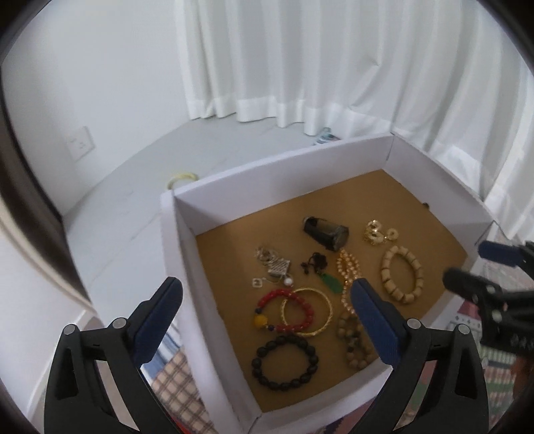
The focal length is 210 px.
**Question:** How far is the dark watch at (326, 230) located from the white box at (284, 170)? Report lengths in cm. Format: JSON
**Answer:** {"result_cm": 11}

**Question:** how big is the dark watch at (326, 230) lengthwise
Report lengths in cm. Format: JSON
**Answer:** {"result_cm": 7}

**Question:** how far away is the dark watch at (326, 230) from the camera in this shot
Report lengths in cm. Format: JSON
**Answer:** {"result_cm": 28}

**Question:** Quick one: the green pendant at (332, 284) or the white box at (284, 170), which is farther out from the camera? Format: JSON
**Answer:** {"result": "white box"}

